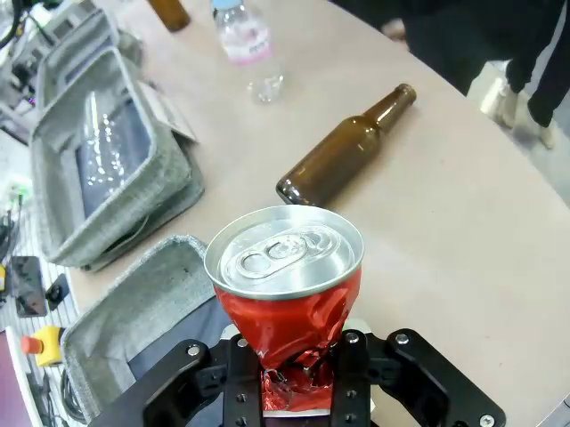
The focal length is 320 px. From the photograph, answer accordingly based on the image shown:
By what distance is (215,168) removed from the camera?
44.5cm

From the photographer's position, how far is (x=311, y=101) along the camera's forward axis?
0.461m

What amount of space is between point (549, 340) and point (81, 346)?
0.524m

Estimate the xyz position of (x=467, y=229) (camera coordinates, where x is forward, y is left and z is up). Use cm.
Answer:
(31.9, -20.0, -1.2)

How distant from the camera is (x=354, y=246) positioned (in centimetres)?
11.1

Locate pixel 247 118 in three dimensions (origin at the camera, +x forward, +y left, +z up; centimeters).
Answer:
(47.7, 5.9, 15.4)

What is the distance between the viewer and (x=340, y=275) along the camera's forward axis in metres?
0.101

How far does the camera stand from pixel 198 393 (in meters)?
0.106

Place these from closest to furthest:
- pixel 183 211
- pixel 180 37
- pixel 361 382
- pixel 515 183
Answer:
pixel 361 382, pixel 515 183, pixel 183 211, pixel 180 37

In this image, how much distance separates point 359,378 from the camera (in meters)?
0.095

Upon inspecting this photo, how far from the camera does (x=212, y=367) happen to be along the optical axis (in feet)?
0.347

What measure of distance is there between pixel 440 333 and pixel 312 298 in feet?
0.820

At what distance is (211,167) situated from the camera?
0.448m

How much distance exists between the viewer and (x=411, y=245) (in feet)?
1.079

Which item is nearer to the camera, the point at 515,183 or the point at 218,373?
the point at 218,373

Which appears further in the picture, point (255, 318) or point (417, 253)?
point (417, 253)

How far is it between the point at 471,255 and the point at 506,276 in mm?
47

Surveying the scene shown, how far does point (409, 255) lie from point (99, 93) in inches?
23.83

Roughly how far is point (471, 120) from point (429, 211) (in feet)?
0.535

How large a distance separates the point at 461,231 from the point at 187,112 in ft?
1.517

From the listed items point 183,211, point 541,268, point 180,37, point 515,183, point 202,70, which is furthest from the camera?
point 180,37

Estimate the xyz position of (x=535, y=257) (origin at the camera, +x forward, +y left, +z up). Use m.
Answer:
(0.282, -0.277, -0.042)
